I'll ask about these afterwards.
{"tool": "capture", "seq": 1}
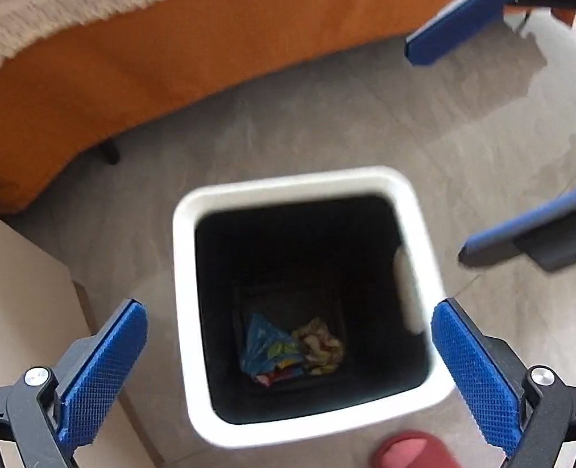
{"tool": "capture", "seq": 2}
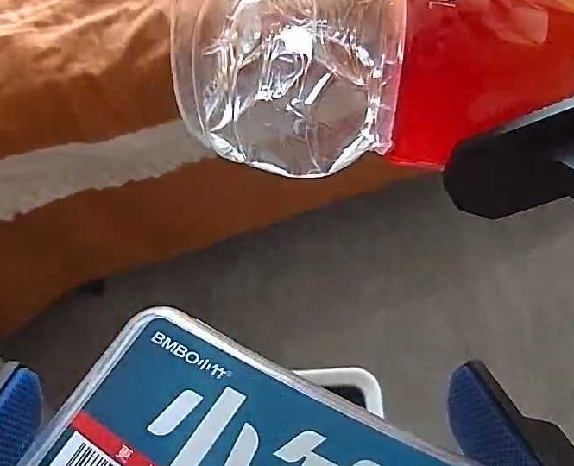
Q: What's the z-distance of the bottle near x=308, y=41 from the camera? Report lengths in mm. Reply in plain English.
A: Maybe 90 millimeters.
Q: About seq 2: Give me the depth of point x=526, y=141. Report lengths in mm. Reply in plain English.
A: 83 millimeters or so.
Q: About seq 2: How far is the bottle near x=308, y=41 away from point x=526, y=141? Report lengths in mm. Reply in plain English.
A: ~42 millimeters
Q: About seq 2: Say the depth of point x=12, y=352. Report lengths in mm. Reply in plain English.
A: 827 millimeters or so.
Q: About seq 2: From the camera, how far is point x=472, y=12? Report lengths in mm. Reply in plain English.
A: About 87 millimeters from the camera.
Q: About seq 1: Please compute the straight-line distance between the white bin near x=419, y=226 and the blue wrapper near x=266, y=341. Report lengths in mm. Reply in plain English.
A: Around 266 millimeters.
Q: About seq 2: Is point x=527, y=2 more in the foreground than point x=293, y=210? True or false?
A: True.
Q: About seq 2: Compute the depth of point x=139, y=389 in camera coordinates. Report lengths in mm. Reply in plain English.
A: It's roughly 97 millimeters from the lens.
